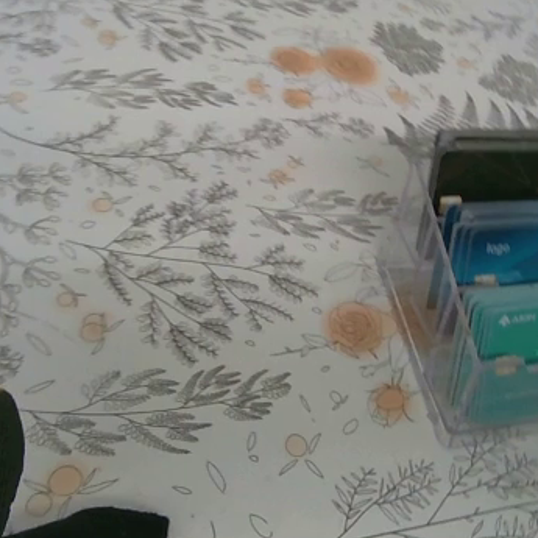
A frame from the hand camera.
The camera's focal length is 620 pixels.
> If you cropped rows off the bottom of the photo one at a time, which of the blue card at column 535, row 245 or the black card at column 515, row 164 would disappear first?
the blue card
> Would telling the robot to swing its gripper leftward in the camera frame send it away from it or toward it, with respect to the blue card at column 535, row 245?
away from it
